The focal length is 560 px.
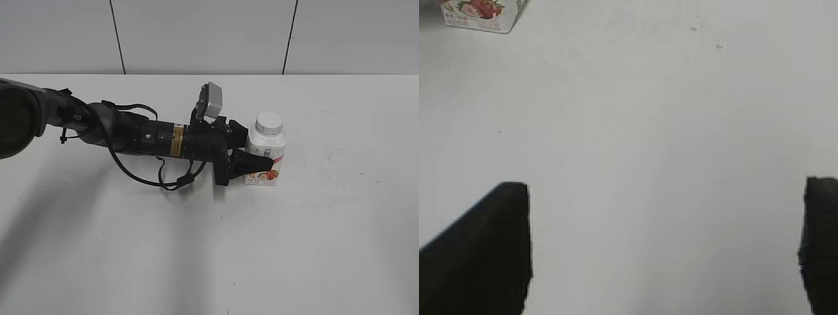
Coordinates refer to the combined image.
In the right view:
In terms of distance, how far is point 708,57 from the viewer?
1.472ft

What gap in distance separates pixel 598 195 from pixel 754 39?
0.192 m

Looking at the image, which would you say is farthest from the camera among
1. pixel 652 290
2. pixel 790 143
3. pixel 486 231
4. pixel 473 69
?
pixel 473 69

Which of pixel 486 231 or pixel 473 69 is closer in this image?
pixel 486 231

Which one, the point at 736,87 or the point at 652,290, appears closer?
the point at 652,290

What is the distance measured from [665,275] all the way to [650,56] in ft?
0.601

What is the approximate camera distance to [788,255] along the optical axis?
1.174 feet

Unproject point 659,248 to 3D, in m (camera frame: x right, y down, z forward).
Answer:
(0.020, 0.058, 0.364)

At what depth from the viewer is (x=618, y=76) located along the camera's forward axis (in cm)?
44.0

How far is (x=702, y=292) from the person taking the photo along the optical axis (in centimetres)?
34.8

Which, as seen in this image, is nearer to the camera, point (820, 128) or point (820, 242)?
point (820, 242)

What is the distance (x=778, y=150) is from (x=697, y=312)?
0.131 meters

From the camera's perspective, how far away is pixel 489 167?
400mm

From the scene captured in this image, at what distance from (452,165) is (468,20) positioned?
0.134m

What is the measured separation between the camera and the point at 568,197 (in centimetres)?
38.6

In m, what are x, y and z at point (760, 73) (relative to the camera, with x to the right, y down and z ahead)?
(0.106, -0.067, 0.438)

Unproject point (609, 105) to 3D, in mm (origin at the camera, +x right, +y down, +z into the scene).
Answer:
(-15, -40, 426)

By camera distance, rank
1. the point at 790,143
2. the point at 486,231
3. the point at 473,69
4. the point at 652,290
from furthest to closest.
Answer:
1. the point at 473,69
2. the point at 790,143
3. the point at 652,290
4. the point at 486,231

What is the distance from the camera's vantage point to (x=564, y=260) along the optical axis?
363mm

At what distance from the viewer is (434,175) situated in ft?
1.307

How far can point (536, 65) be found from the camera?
44.8cm

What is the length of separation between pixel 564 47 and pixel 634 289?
0.685 ft

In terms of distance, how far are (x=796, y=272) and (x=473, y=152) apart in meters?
0.235
